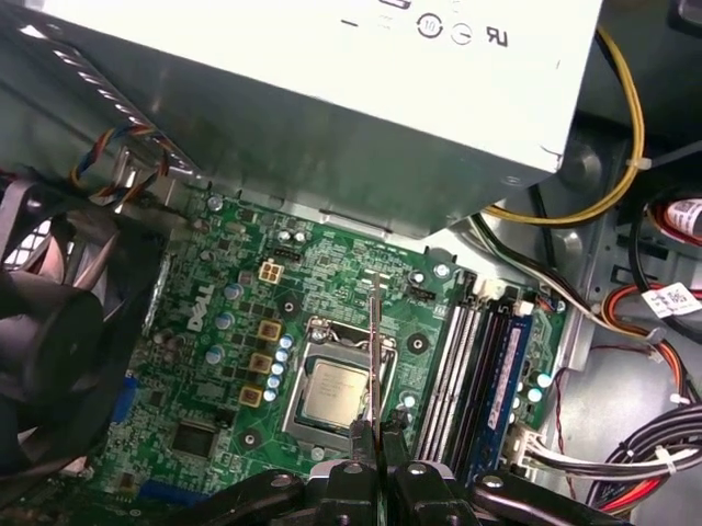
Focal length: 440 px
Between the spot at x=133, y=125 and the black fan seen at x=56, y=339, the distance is three inches.
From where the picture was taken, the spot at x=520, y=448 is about nine inches away.
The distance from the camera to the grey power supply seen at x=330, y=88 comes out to four inches.
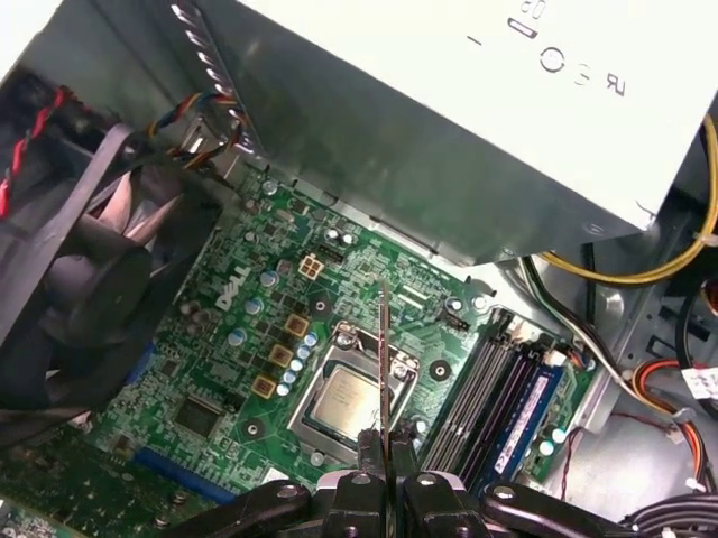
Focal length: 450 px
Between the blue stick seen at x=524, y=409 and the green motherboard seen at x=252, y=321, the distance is six inches.
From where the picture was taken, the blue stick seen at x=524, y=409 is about nine inches away.
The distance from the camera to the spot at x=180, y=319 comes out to nine inches.
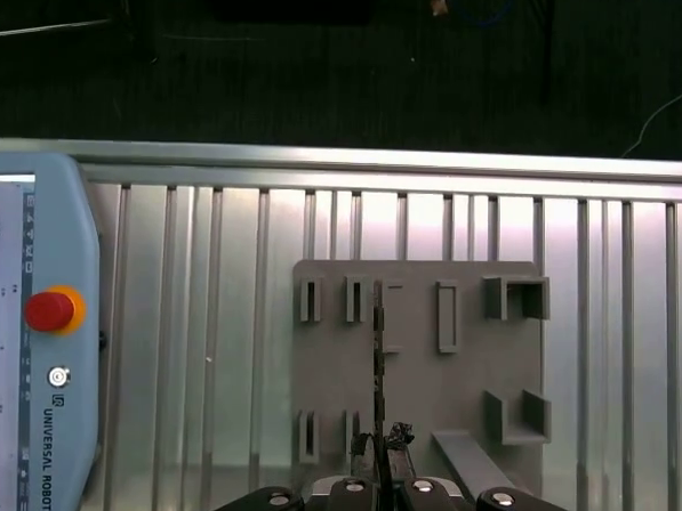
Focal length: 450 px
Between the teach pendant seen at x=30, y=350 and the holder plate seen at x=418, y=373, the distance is twelve inches.
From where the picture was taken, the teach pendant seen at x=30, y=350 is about fourteen inches away.
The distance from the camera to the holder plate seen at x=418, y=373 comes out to fifteen inches.
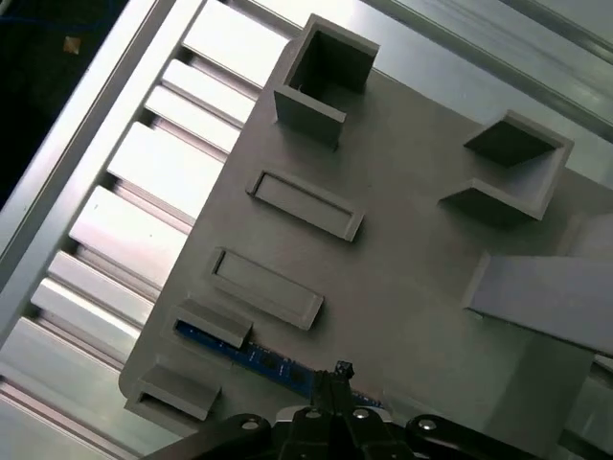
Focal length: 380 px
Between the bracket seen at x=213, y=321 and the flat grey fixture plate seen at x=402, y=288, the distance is four inches.
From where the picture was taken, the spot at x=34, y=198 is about eight inches away.
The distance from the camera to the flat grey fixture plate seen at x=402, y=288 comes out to eight inches.
